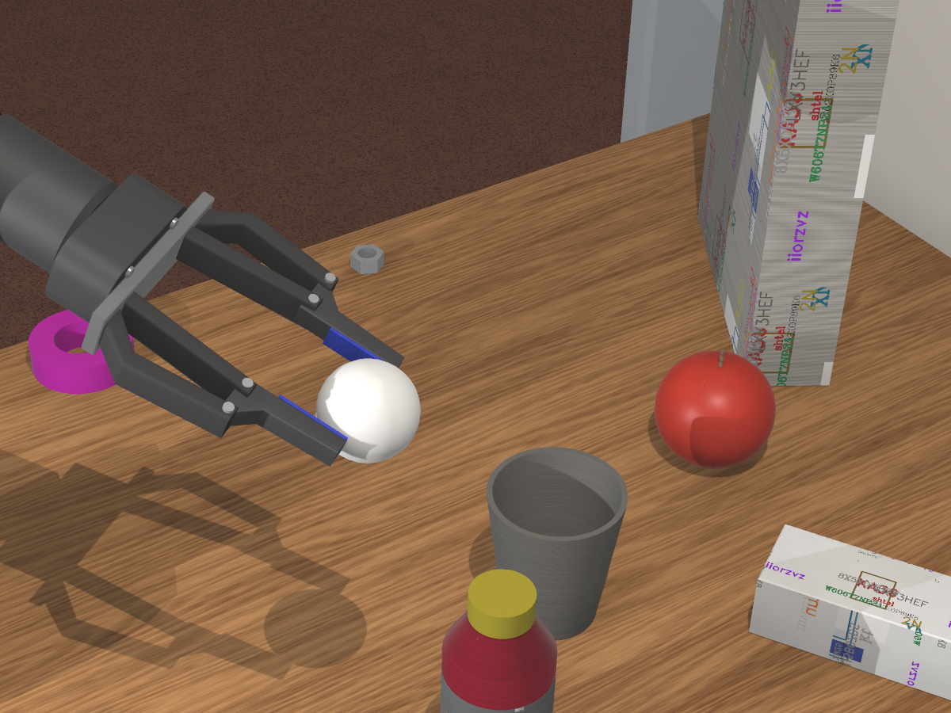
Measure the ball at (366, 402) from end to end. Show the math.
Actual size ≈ 4.2 cm
Edges: (343, 365), (397, 453)
Size in pixels = √((397 − 343)² + (453 − 365)²) = 103 px
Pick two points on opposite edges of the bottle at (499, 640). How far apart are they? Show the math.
Actual size ≈ 5.0 cm
Edges: (443, 640), (555, 640)
Size in pixels = 555 − 443 = 112 px
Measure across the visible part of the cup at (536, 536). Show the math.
Actual size ≈ 6.2 cm
Edges: (490, 523), (611, 557)
Size in pixels = √((611 − 490)² + (557 − 523)²) = 126 px
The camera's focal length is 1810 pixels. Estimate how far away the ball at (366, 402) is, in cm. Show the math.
Distance = focal length × actual size ÷ size in pixels = 1810 × 4.2 ÷ 103 = 73.8 cm
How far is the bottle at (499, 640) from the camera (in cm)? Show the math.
Distance = focal length × actual size ÷ size in pixels = 1810 × 5.0 ÷ 112 = 80.8 cm
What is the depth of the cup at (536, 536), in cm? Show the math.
Distance = focal length × actual size ÷ size in pixels = 1810 × 6.2 ÷ 126 = 89.1 cm
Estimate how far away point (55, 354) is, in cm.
107.7
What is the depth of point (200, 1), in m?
3.267
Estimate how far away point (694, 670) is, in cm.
91.4
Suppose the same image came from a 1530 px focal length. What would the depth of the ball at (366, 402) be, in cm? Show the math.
Distance = focal length × actual size ÷ size in pixels = 1530 × 4.2 ÷ 103 = 62.4 cm
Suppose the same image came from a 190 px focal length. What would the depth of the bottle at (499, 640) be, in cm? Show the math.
Distance = focal length × actual size ÷ size in pixels = 190 × 5.0 ÷ 112 = 8.5 cm
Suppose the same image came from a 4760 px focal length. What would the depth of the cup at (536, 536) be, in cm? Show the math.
Distance = focal length × actual size ÷ size in pixels = 4760 × 6.2 ÷ 126 = 234.2 cm
